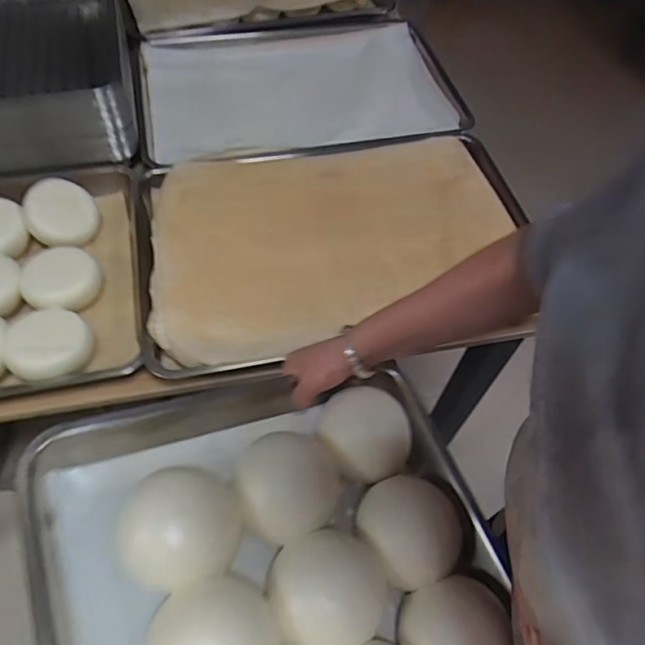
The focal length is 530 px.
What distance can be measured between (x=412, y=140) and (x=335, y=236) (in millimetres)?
268

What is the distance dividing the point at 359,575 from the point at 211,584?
0.130 meters

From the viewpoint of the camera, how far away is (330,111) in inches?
41.00

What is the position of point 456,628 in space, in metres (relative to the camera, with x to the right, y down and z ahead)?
(0.119, 0.270, 0.472)

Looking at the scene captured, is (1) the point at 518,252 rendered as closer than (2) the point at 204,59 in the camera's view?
Yes

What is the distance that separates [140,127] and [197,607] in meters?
0.778

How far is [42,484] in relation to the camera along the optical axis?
0.462 metres

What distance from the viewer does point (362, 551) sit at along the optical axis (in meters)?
0.494

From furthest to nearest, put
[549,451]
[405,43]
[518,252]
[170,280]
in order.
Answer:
[405,43] → [170,280] → [518,252] → [549,451]

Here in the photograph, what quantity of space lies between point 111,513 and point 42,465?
72 mm

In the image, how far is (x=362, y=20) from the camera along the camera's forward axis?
1.139m

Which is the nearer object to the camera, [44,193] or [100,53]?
[44,193]

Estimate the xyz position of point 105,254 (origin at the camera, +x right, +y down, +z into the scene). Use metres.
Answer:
(-0.331, -0.104, 0.815)

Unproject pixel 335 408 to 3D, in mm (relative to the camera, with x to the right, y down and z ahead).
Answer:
(13, 90, 561)

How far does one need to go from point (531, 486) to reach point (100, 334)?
622 millimetres

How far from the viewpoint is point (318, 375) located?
1.735 ft

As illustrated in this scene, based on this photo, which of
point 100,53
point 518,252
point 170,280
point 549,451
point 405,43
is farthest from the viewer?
point 405,43

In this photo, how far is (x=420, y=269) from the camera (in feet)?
2.512

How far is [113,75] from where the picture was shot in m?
1.031

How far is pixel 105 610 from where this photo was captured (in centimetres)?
41.3

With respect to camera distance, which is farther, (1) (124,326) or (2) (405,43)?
(2) (405,43)

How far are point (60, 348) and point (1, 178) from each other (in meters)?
0.356

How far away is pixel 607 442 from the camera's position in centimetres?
27.4
